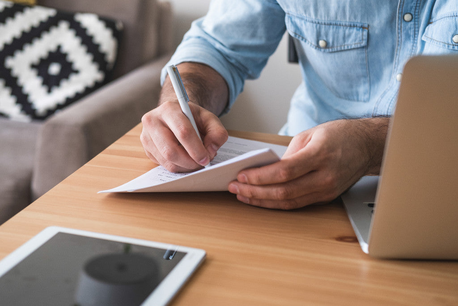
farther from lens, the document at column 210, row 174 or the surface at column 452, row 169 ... The document at column 210, row 174.
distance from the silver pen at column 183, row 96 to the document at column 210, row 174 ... 0.130 m.
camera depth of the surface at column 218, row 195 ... 0.765 m.
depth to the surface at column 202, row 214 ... 0.720 m.
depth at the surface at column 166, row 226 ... 0.692 m.
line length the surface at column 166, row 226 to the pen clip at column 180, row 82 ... 0.203 m.
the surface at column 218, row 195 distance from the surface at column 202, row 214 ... 0.051 m.
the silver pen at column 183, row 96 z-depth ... 0.793 m.
